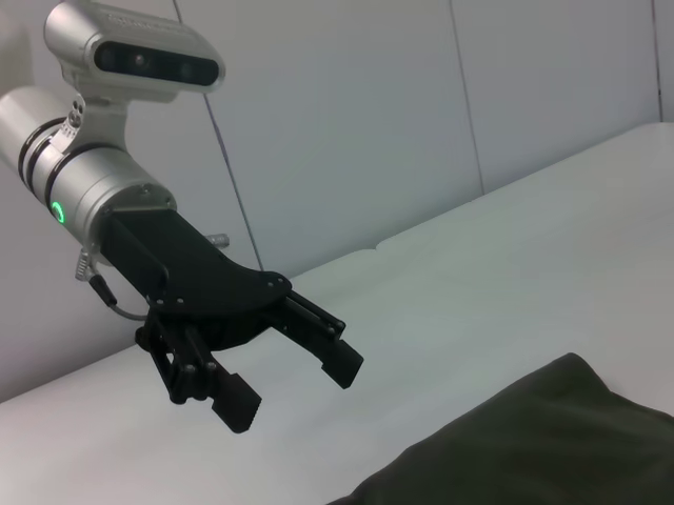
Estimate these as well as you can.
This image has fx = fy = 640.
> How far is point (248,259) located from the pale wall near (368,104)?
~27.2 cm
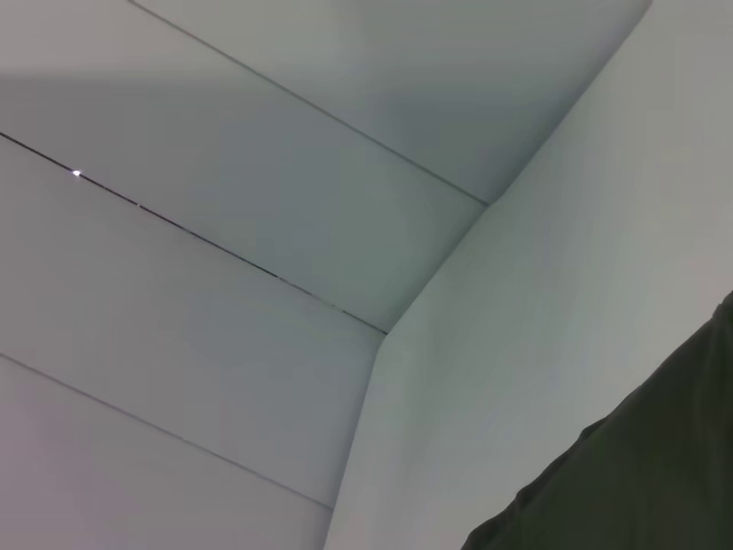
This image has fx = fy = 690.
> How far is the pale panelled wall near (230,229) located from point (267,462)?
~42.7 cm
